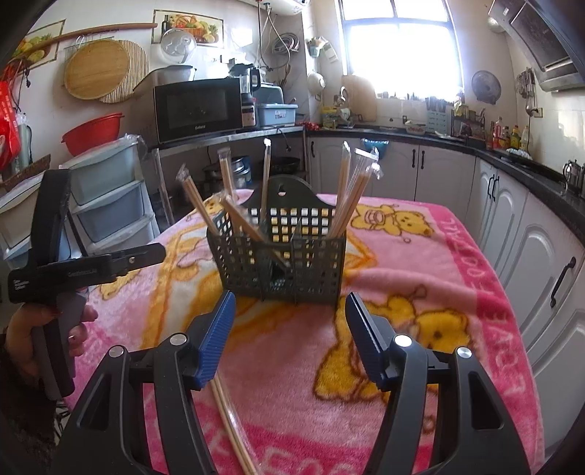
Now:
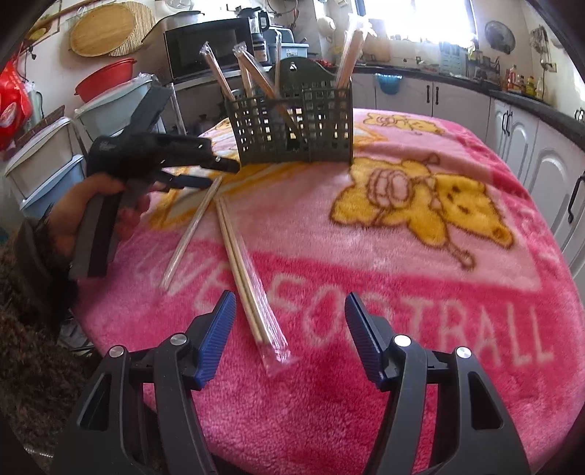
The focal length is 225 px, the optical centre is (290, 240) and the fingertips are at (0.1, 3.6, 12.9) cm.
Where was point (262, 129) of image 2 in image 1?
[246, 260]
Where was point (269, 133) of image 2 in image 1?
[253, 264]
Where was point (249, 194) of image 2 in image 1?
[236, 347]
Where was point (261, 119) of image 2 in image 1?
[245, 251]
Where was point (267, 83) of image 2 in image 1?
[252, 227]
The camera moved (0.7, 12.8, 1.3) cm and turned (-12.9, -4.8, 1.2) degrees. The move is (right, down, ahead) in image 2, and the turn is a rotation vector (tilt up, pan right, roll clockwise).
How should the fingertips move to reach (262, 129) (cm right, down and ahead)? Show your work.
Same point in image 1: (246, 260)
Lens distortion: too large to triangulate
Estimated depth ≈ 29.0 cm
Right of the camera ≈ -4.0 cm
Down from the camera ≈ -15.8 cm
Offset = (right, down, depth) - fingertips = (-4.0, -15.8, 29.0) - (0.1, 3.6, 12.9) = (-4.1, -19.4, 16.1) cm
Would closing now pinch that exact spot? no
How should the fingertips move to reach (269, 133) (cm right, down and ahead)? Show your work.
Same point in image 1: (253, 264)
Lens distortion: too large to triangulate
Estimated depth ≈ 29.0 cm
Right of the camera ≈ -2.9 cm
Down from the camera ≈ -15.1 cm
Offset = (right, down, depth) - fingertips = (-2.9, -15.1, 29.0) - (0.1, 3.6, 12.9) = (-3.0, -18.7, 16.1) cm
Would closing now pinch that exact spot? no
